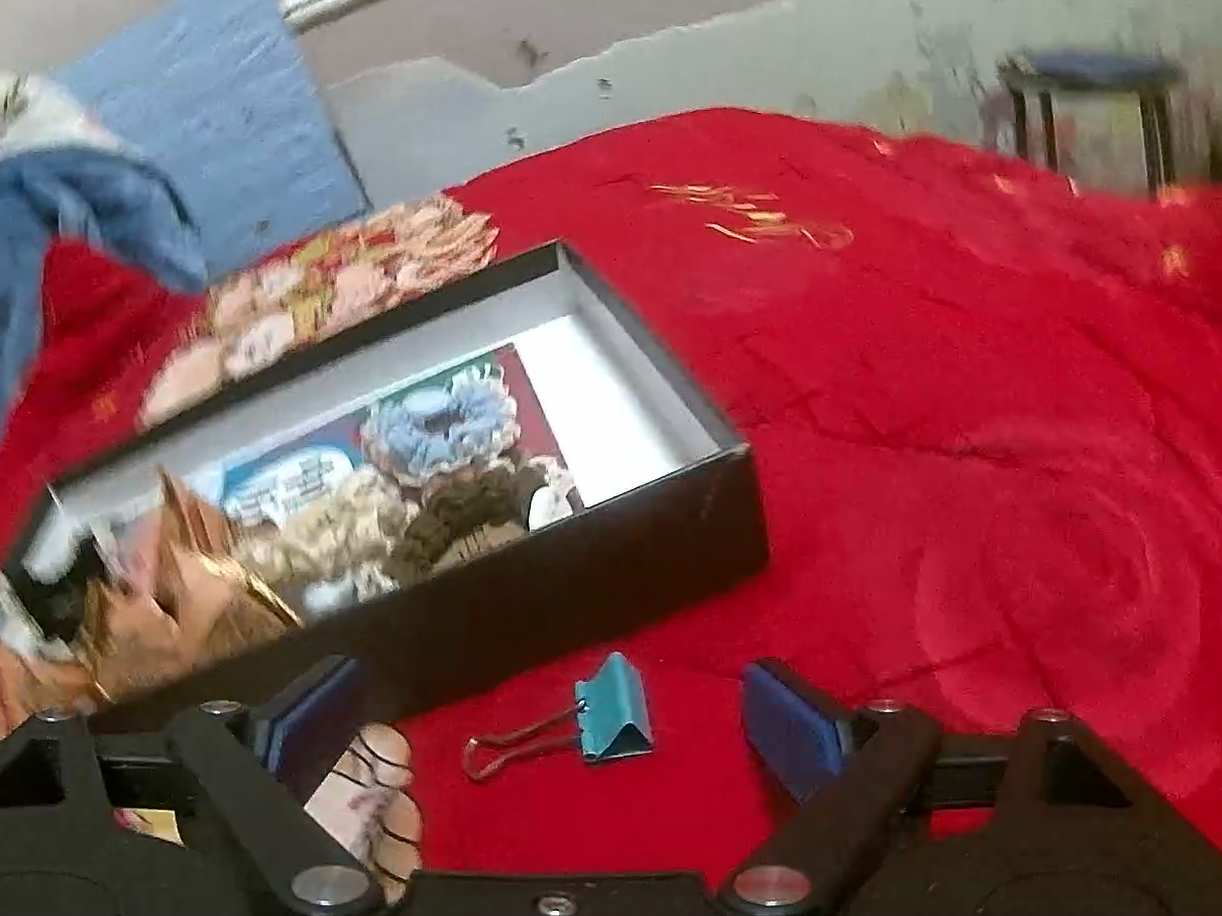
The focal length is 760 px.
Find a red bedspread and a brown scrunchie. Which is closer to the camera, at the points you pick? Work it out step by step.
Red bedspread: pixel (1061, 438), depth ~ 19.4 cm
Brown scrunchie: pixel (494, 497), depth ~ 24.7 cm
Depths: 19.4 < 24.7
Answer: red bedspread
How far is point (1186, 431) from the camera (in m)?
0.174
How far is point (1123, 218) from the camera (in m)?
0.281
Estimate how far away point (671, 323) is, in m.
0.328
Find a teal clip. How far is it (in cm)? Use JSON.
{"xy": [612, 706], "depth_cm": 17.6}
